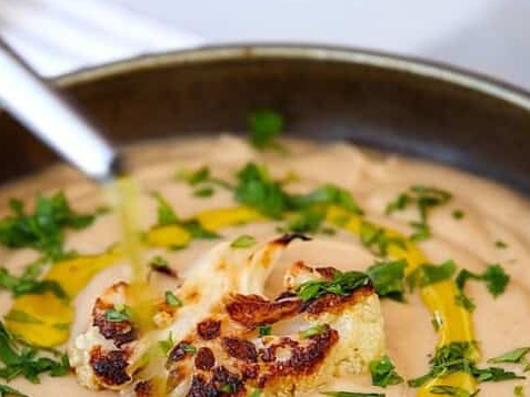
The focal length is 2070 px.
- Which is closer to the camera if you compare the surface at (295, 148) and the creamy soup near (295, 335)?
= creamy soup near (295, 335)
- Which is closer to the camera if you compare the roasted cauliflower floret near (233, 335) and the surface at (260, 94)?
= roasted cauliflower floret near (233, 335)
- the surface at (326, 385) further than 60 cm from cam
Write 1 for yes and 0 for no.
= 0
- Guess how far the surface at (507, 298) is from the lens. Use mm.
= 367
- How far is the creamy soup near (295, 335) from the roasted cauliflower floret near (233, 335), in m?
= 0.01
